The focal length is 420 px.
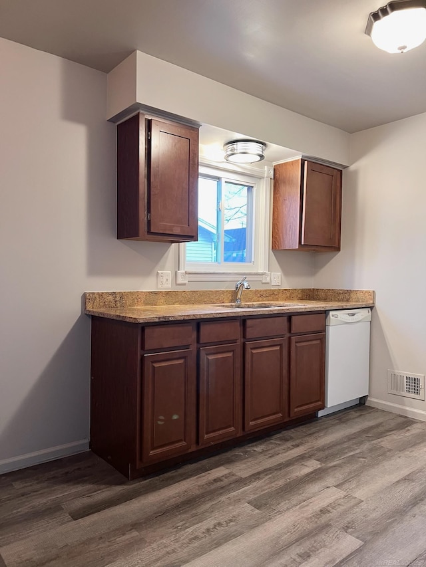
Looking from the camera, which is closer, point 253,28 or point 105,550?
point 105,550

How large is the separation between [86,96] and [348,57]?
1.58 metres

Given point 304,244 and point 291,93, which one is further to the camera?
point 304,244

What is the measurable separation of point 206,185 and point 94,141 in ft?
3.30

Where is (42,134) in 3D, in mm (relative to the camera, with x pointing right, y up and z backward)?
(-984, 859, -2428)

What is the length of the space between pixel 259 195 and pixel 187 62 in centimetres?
135

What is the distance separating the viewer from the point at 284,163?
3.57 m

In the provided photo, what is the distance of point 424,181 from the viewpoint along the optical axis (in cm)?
329

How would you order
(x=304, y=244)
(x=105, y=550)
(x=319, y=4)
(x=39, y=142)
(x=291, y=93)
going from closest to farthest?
(x=105, y=550) → (x=319, y=4) → (x=39, y=142) → (x=291, y=93) → (x=304, y=244)

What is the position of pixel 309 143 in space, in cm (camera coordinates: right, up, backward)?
(78, 113, -339)

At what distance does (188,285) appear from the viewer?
3.09 m

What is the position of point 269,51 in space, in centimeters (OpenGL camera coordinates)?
(32, 132, -239)

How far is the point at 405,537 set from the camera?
1.76 metres

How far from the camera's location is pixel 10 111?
232 centimetres

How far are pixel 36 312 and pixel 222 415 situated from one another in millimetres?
1256

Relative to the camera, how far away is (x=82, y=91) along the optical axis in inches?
101

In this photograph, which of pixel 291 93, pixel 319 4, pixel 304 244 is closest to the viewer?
pixel 319 4

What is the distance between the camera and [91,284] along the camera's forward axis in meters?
2.62

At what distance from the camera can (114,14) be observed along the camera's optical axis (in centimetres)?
206

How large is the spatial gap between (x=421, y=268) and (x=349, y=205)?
87 centimetres

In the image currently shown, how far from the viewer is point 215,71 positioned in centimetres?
263

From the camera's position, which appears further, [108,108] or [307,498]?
[108,108]

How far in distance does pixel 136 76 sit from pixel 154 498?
7.40 feet
